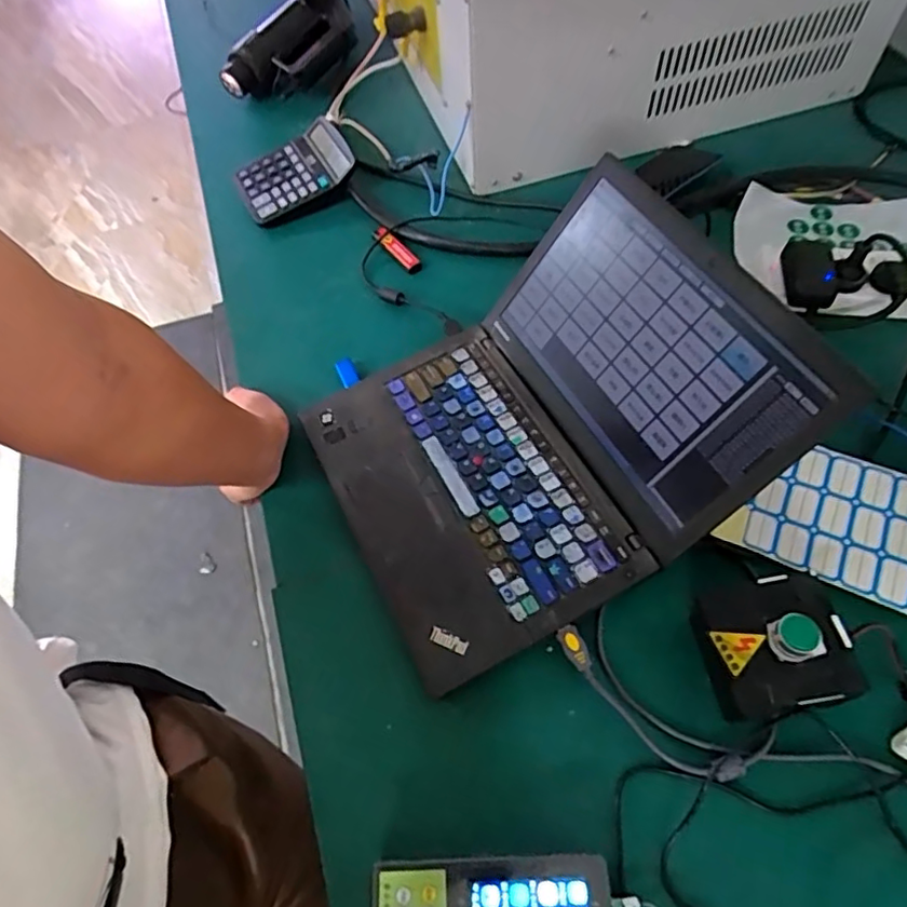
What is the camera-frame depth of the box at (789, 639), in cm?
46.2
